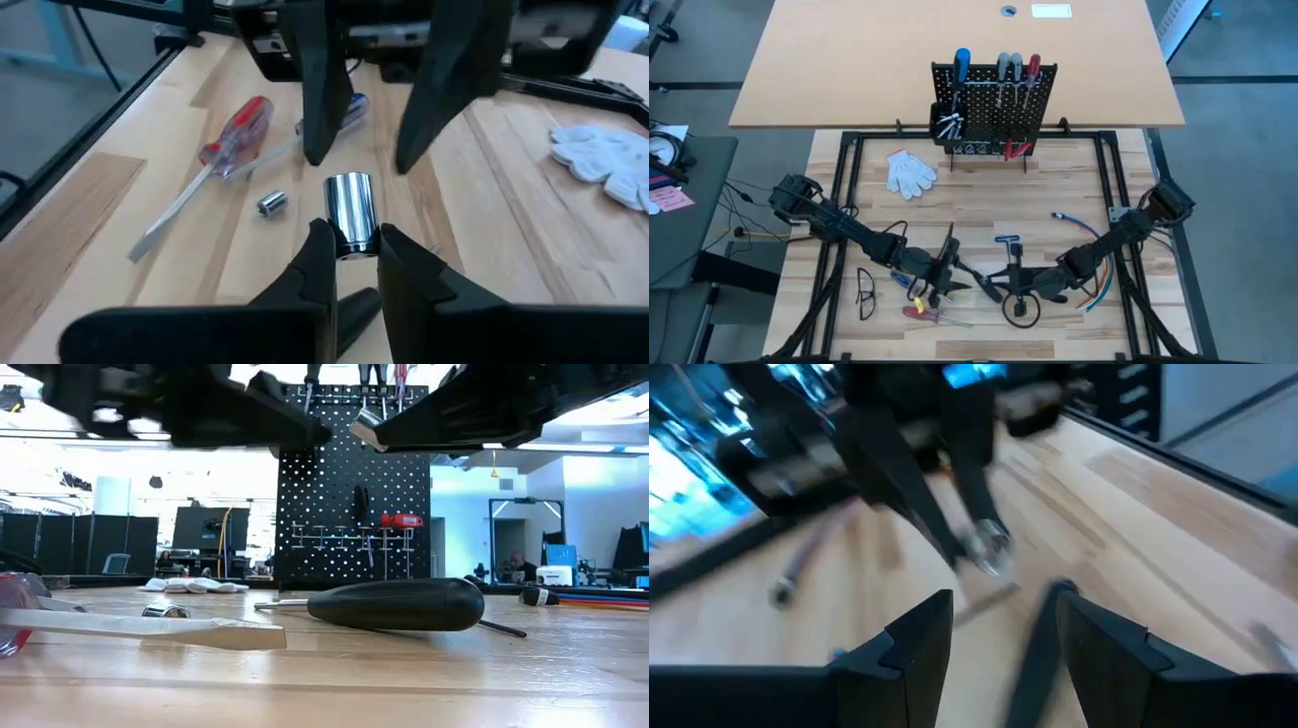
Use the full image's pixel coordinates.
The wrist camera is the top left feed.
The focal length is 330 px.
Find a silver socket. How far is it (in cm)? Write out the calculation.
Pixel: (349, 211)
Edges: (345, 173), (358, 253)
Span in pixels = sqrt((358 - 345)**2 + (253 - 173)**2) = 81 px
Physical span ~ 2.7 cm
Distance from the camera = focal length * physical span / span in pixels = 330 * 2.7 / 81 = 11.0 cm
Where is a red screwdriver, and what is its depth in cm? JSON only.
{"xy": [235, 133], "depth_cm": 29.0}
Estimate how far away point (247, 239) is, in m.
0.24
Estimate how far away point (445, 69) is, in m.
0.12
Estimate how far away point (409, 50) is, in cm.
17.3
